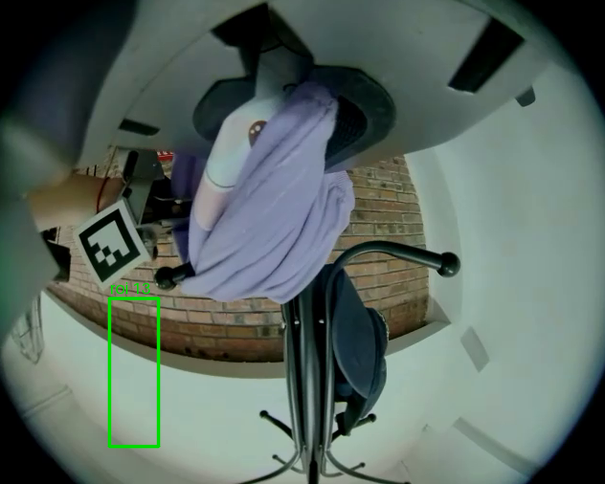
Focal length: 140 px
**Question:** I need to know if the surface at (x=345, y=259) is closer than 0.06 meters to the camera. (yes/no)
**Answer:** no

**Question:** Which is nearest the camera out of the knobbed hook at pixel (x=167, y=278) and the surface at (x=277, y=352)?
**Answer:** knobbed hook at pixel (x=167, y=278)

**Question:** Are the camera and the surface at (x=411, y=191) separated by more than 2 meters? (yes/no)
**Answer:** no

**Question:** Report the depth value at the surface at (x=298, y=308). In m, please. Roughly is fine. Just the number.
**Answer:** 0.14

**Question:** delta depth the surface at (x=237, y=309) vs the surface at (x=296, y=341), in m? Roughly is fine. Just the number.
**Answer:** 0.38

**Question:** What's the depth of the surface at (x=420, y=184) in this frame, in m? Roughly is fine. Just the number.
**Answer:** 0.67

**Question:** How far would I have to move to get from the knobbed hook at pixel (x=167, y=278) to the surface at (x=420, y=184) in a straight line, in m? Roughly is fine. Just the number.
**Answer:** 1.05

